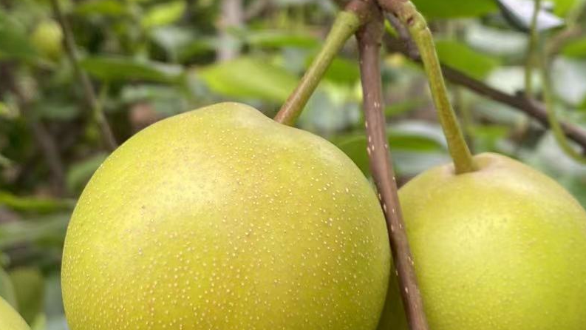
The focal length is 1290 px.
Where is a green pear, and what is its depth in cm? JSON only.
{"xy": [225, 265], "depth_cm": 23.6}
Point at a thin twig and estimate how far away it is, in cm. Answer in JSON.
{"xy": [73, 49], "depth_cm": 50.1}
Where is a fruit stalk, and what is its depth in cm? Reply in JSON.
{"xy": [431, 75], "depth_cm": 25.8}
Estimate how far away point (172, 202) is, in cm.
24.0
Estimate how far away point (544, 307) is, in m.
0.26
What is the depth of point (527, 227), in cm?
26.7
